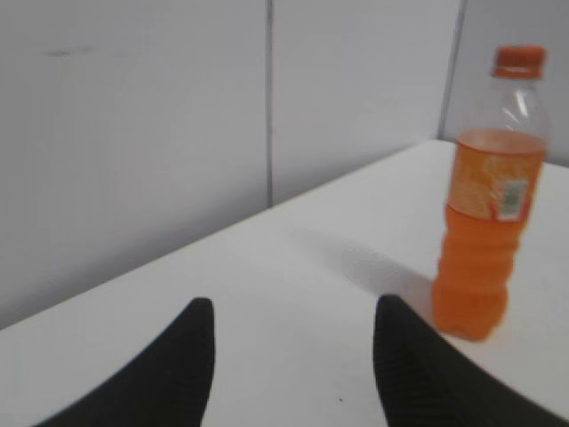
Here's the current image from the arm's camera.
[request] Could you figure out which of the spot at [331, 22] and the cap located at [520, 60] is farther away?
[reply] spot at [331, 22]
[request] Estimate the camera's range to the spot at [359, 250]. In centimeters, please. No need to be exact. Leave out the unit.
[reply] 52
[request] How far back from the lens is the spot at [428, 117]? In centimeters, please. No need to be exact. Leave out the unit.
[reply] 83
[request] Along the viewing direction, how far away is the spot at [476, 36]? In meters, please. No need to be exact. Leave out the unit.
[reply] 0.78
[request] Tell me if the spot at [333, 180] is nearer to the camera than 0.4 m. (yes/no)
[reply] No
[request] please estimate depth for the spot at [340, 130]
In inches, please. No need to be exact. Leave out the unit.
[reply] 28
